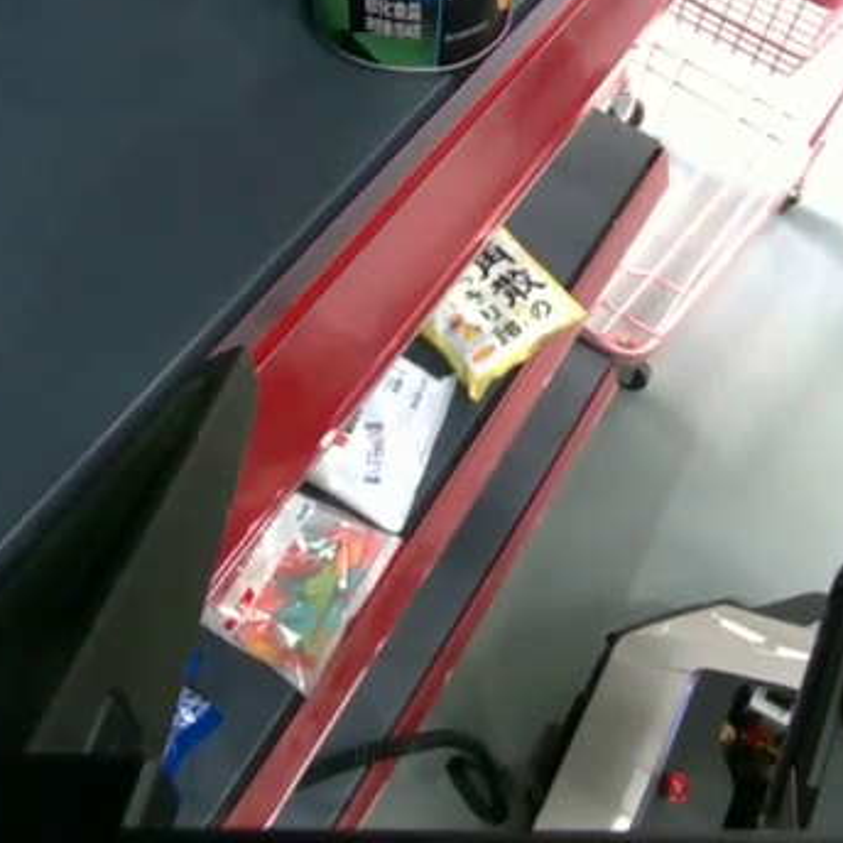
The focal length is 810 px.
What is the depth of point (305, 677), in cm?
56.1
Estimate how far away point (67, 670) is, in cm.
7.6
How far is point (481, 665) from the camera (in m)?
1.092
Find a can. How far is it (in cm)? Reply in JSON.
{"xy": [405, 13], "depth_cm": 23.6}
